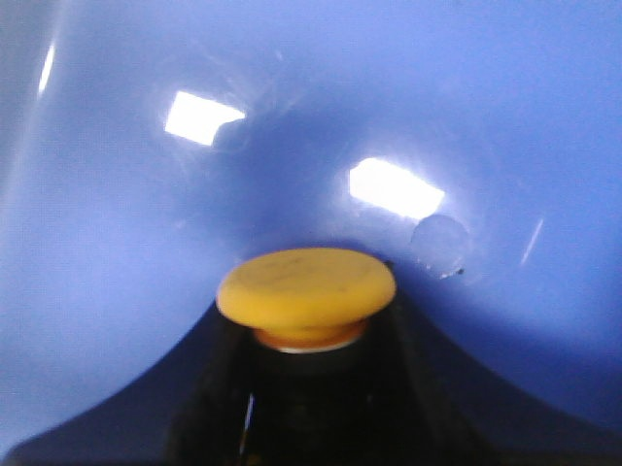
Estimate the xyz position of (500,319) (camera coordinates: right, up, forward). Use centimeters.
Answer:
(4.9, -2.9, 12.6)

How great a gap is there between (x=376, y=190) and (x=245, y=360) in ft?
0.17

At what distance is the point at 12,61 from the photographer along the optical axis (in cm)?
11.3

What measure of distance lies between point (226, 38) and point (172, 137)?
0.091 feet

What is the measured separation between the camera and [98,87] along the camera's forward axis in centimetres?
11.7

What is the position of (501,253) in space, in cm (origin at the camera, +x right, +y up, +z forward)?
(4.9, -1.1, 12.5)

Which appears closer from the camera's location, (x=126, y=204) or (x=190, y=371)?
(x=190, y=371)

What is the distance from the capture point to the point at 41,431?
0.13 meters

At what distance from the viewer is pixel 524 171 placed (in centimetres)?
12.3

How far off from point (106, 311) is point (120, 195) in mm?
30

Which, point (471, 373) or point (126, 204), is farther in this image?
point (126, 204)

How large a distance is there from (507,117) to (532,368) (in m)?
0.07

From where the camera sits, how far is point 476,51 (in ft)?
0.39

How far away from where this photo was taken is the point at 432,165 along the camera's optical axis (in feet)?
0.40

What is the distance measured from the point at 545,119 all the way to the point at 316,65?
6.0cm

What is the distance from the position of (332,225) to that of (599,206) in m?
0.07

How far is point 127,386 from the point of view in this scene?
0.08 meters

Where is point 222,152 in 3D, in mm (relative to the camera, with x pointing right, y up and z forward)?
(-23, 15, 120)

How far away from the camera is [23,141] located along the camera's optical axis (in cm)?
11.7

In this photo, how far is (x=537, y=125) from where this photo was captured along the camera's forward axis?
0.12 meters

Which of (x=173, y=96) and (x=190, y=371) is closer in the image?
(x=190, y=371)
